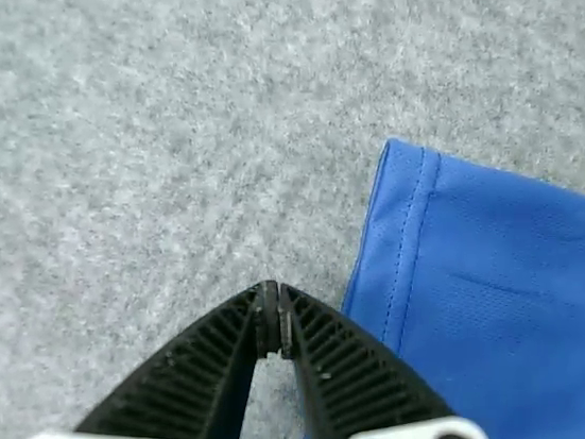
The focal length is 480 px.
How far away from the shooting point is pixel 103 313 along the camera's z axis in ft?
0.498

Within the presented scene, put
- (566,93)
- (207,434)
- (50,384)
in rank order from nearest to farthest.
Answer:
(207,434), (50,384), (566,93)

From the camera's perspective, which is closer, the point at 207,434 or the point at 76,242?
the point at 207,434

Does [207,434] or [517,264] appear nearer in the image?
[207,434]

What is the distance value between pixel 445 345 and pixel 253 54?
0.385ft

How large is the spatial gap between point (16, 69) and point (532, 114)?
18.0 centimetres

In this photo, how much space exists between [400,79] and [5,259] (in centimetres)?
14.4

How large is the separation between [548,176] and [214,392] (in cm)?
14.0

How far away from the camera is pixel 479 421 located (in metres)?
0.152

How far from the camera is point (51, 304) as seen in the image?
5.96 inches

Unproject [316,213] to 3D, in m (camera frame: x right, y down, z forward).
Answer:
(0.008, -0.002, 0.161)

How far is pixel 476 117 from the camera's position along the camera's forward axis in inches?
6.77

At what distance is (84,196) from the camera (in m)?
0.158

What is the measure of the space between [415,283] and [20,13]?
0.532ft

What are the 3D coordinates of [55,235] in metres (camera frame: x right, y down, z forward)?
(-0.075, 0.005, 0.155)

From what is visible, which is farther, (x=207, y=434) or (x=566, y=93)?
(x=566, y=93)

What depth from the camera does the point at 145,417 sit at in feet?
0.272

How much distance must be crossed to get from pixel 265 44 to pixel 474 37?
76 millimetres

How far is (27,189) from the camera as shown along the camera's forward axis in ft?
0.515

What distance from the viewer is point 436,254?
16.0 cm

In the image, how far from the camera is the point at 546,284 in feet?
0.528

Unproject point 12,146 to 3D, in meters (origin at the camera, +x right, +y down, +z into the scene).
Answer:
(-0.091, -0.024, 0.159)

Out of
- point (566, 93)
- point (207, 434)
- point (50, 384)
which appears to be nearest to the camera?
point (207, 434)
